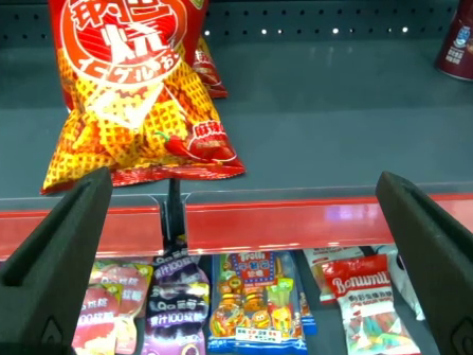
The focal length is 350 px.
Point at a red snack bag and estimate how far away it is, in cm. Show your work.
Position in the image: (356, 276)
Endpoints: (355, 258), (384, 354)
Span in the image = √((384 - 355)² + (354 - 258)²) = 100 px
Physical span ≈ 17.2 cm
Distance = focal length · physical span / span in the image = 350 · 17.2 / 100 = 60.2 cm
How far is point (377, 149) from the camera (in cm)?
31.6
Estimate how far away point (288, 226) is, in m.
0.270
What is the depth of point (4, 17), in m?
0.448
